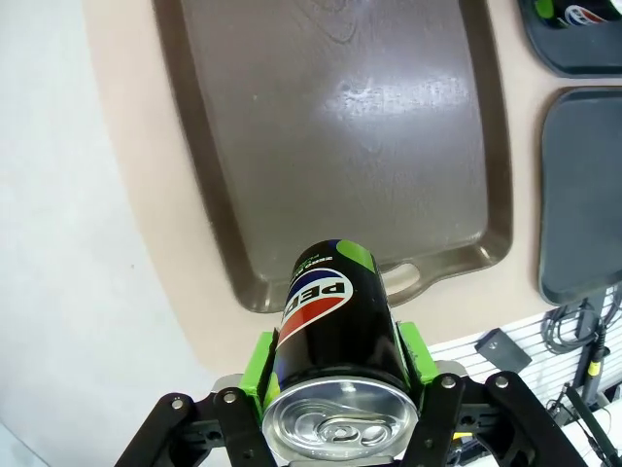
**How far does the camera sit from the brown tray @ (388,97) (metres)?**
0.287 metres

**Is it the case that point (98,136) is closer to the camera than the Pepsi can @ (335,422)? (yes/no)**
No

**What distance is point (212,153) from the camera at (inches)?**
11.9 inches

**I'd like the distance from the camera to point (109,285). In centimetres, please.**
37.0 centimetres

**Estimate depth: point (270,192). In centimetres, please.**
32.3 centimetres

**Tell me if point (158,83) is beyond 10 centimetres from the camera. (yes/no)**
Yes

